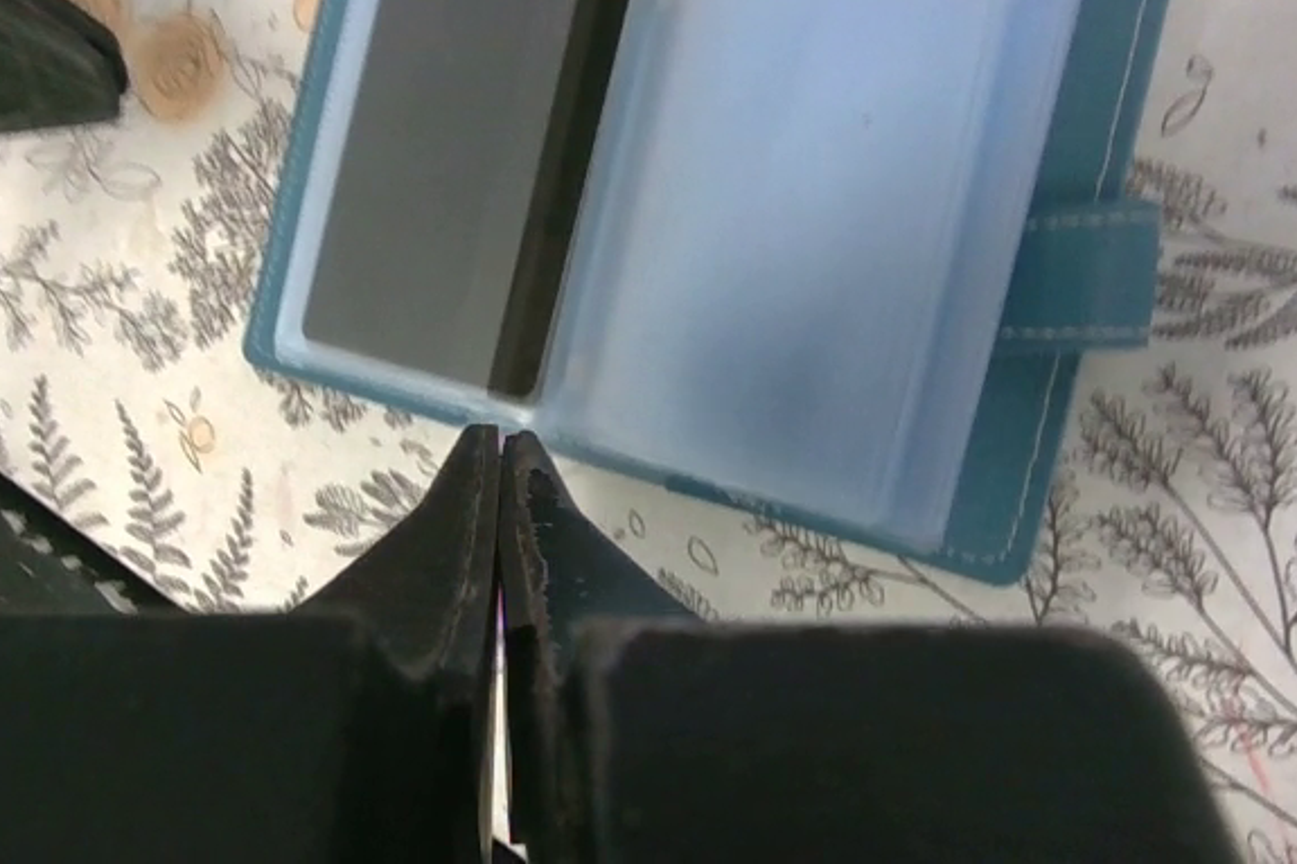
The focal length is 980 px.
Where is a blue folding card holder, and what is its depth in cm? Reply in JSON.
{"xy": [707, 222], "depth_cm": 16.4}
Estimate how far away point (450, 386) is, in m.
0.19
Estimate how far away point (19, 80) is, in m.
0.16
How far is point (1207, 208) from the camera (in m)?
0.14
